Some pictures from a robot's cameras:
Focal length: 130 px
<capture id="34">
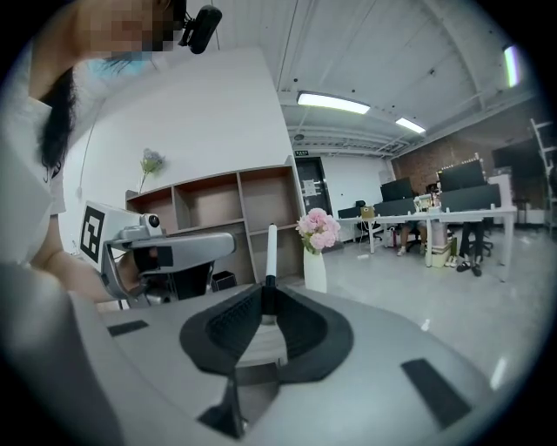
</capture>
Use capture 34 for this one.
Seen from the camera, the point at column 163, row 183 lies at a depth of 616 mm.
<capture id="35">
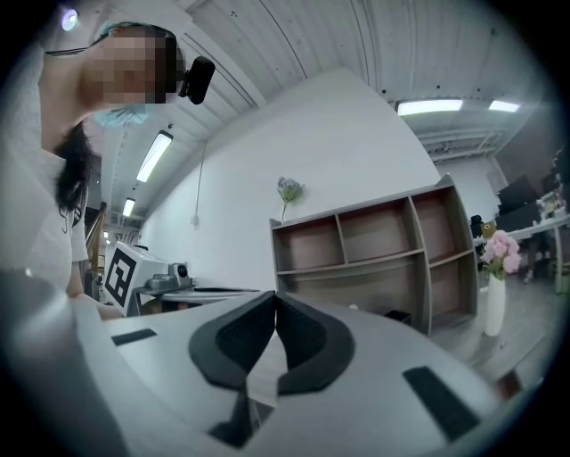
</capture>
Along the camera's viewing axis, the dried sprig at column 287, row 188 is 713 mm out.
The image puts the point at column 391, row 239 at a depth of 500 mm.
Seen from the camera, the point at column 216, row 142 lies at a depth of 1417 mm.
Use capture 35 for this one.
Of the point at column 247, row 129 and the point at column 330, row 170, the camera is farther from the point at column 247, row 129.
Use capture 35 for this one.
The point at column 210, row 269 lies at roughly 1043 mm from the camera.
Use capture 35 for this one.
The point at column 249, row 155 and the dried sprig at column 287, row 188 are 607 mm apart.
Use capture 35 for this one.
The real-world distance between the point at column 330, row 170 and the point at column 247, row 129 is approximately 1019 mm.
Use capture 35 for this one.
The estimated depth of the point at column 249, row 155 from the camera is 1052 mm.
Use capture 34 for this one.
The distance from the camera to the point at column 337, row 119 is 2119 mm.
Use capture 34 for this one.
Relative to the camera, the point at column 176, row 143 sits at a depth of 621 mm.
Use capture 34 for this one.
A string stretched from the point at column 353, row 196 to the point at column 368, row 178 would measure 937 mm.
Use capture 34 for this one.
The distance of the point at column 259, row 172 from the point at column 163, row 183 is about 578 mm.
